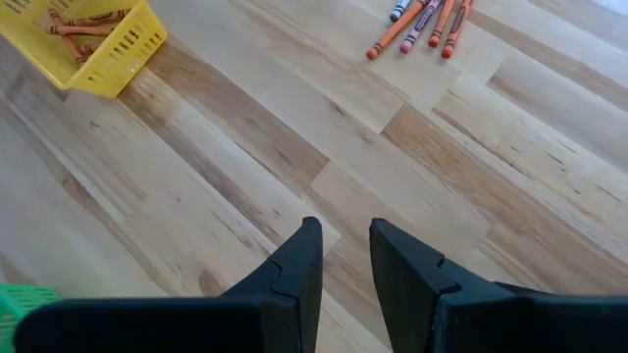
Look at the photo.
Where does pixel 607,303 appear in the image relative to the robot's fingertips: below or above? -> Below
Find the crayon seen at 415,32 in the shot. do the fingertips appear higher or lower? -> Lower
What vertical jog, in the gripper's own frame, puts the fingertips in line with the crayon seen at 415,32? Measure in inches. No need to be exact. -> 3 inches up
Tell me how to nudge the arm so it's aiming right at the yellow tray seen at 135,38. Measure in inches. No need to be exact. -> 7 inches left, 3 inches up
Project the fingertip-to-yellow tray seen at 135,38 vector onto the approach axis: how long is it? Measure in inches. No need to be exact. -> Around 9 inches
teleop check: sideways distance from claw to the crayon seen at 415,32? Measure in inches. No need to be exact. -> 3 inches right
